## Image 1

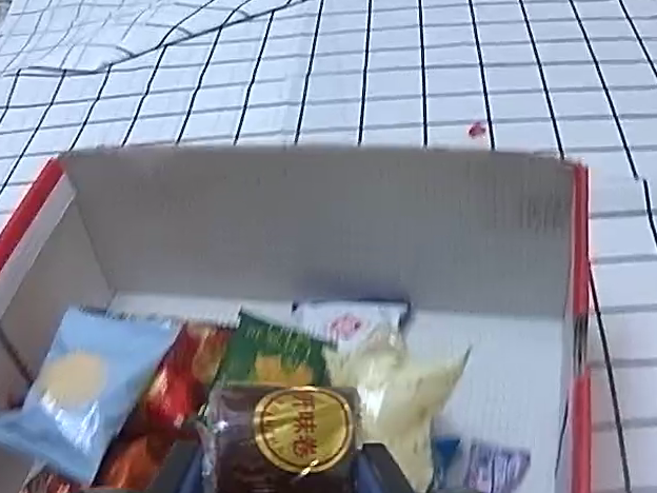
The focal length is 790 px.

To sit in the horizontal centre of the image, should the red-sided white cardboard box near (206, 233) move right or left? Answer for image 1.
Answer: Right.
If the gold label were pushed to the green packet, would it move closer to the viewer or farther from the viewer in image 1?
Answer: Farther.
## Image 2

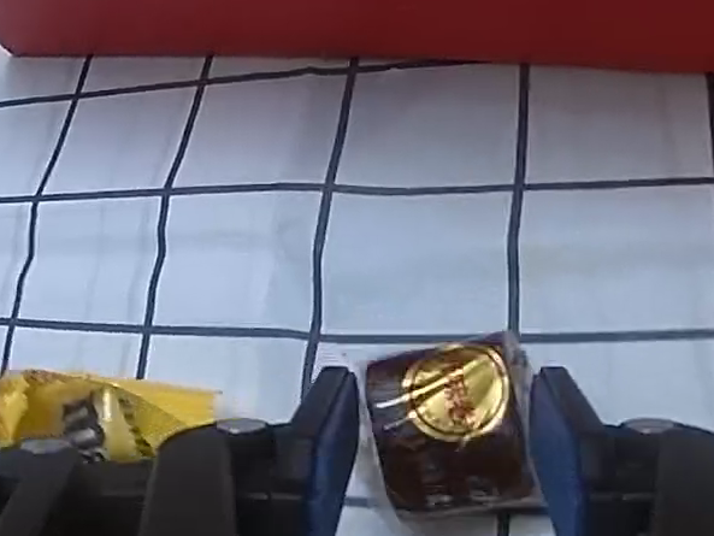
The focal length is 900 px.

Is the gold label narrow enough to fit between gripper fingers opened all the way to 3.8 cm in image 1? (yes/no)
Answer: Yes.
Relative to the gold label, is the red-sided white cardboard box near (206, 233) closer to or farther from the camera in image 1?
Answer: Farther.
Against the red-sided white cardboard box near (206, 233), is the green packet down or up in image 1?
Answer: Down.
